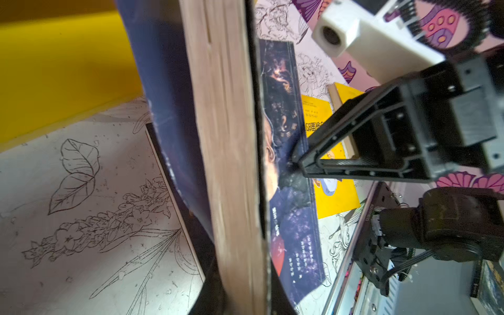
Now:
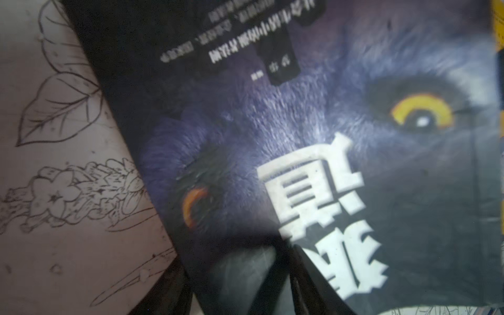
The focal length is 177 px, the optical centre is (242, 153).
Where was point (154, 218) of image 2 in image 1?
[126, 240]
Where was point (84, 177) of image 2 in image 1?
[85, 225]
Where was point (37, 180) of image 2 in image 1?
[59, 231]
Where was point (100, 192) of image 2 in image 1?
[94, 231]
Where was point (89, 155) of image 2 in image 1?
[88, 212]
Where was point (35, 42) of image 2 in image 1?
[59, 161]
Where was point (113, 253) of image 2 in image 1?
[102, 265]
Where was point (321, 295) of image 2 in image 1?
on the gripper
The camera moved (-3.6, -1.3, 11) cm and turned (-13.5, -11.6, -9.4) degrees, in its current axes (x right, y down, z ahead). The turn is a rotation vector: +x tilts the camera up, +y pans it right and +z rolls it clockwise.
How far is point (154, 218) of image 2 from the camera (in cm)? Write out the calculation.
In image 1: (126, 240)
Lens distortion: small, but non-square pixels can throw off triangulation
Depth ≈ 9.3 cm
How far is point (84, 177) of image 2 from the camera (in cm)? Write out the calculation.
In image 1: (85, 225)
Lens distortion: small, but non-square pixels can throw off triangulation
Depth ≈ 8.5 cm
